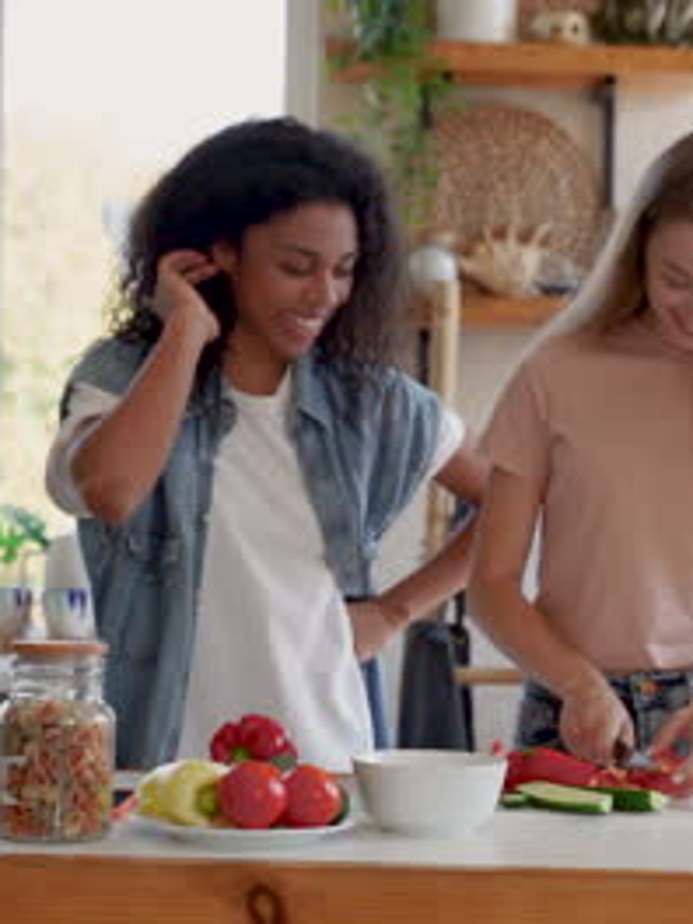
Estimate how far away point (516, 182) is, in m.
3.721
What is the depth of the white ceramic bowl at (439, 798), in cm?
158.8
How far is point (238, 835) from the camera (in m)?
1.529
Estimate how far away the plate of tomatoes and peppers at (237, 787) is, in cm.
156.4
